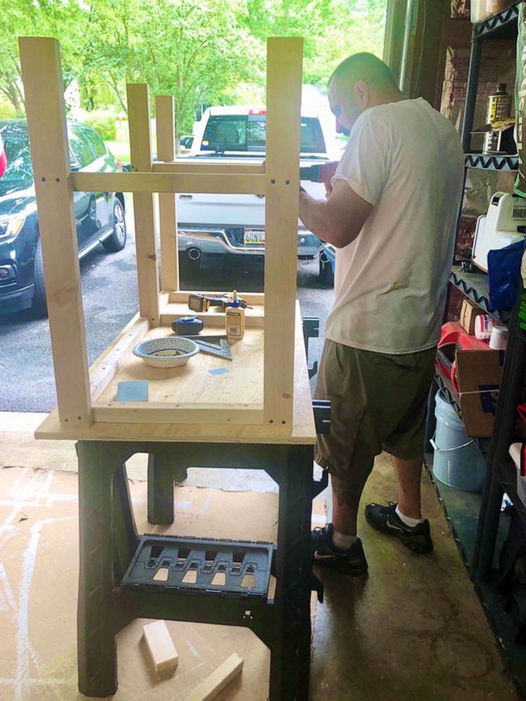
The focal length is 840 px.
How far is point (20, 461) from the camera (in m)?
3.42
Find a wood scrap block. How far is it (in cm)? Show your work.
Pixel: (160, 646)
Edges: (152, 622), (169, 668)
Span in the image = √((169 − 152)² + (668 − 622)²) = 49 px
Real span ≈ 14.7 cm
Distance = focal length × real span / span in the image = 840 × 14.7 / 49 = 252.0 cm
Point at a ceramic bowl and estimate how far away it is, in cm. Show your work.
Pixel: (166, 351)
Edges: (133, 353), (198, 350)
Span in the image = √((198 − 133)² + (353 − 350)²) = 65 px
Real span ≈ 20.2 cm
Distance = focal length × real span / span in the image = 840 × 20.2 / 65 = 261.0 cm
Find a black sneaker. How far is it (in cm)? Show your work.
Pixel: (399, 527)
Edges: (365, 507), (432, 547)
Span in the image = √((432 − 365)² + (547 − 507)²) = 78 px
Real span ≈ 27.7 cm
Distance = focal length × real span / span in the image = 840 × 27.7 / 78 = 298.3 cm
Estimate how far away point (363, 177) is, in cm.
238.0
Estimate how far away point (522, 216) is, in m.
2.79
